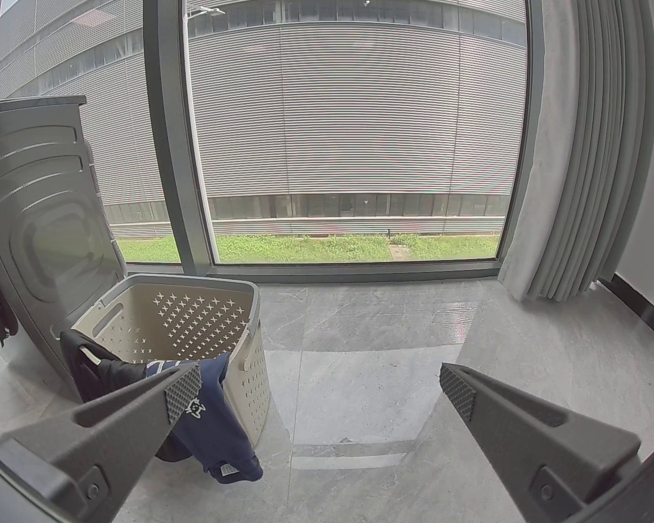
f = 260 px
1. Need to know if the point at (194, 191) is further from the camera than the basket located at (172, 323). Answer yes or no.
Yes.
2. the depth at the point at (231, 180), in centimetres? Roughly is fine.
100
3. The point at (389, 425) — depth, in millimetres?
600
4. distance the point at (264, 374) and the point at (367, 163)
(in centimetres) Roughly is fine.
83
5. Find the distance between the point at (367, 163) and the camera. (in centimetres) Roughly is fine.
98
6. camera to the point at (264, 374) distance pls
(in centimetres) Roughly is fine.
61
